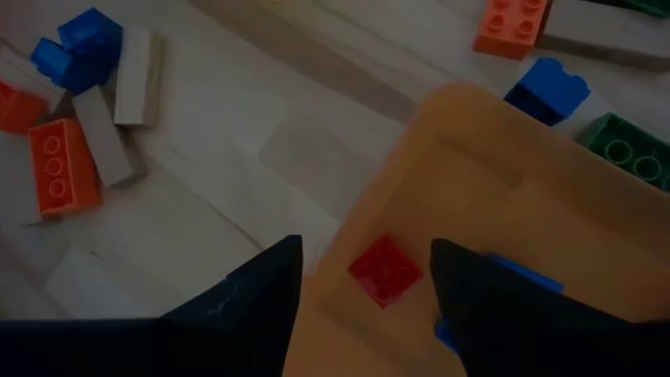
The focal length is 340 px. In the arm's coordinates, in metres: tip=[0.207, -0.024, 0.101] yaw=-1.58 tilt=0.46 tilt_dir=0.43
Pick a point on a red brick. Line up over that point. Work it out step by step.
Red brick: at (386, 269)
Going straight down, the gripper lands at: (392, 228)
Gap right in the picture ~ -0.002 m
Gap up in the picture ~ -0.023 m
Picture right, in the arm's axes = (cos(yaw), sin(yaw)) = (cos(-1.58), sin(-1.58)) = (-0.009, -1.000)
Picture up, in the arm's axes = (-sin(yaw), cos(yaw)) = (1.000, -0.009)
Move = gap right * picture right + gap up * picture up = -0.002 * (-0.009, -1.000) + (-0.023) * (1.000, -0.009) = (-0.023, 0.002) m
New position = tip + move = (0.207, -0.024) + (-0.023, 0.002) = (0.184, -0.022) m
Length of the move = sqrt((-0.023)**2 + 0.002**2) = 0.023 m
Lined up already (within 0.02 m)? 0.023 >= 0.02, so no
